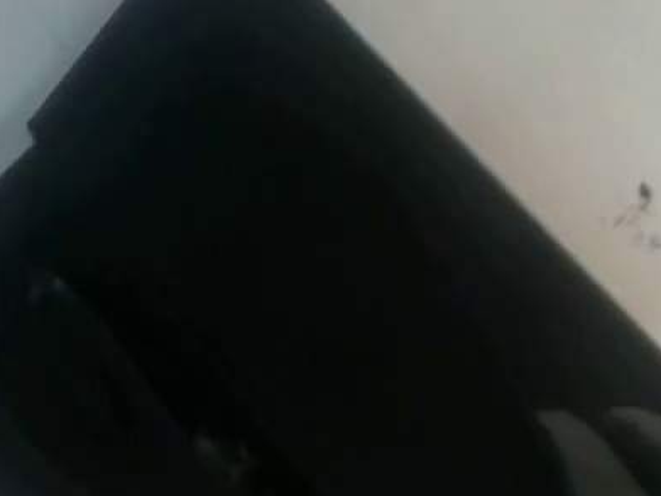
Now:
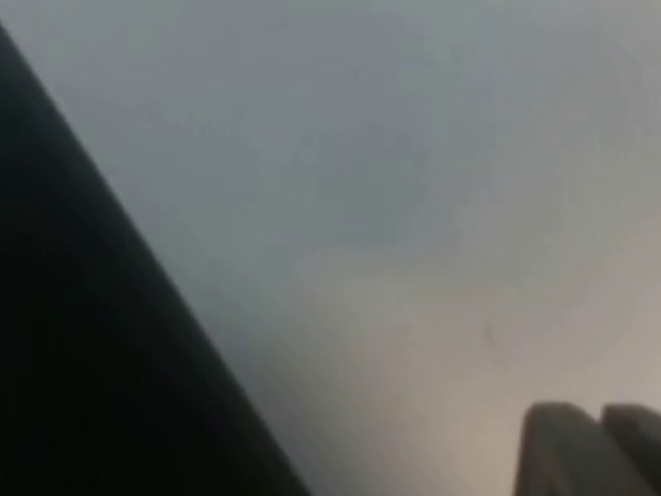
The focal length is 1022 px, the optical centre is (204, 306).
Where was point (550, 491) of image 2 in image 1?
on the gripper
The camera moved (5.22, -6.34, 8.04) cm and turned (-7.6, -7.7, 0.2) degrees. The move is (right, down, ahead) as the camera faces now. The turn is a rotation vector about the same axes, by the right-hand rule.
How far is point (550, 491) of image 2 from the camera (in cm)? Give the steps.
Match in image 1: it moves with the camera, so can't triangulate
Depth by eye: about 10.5 cm
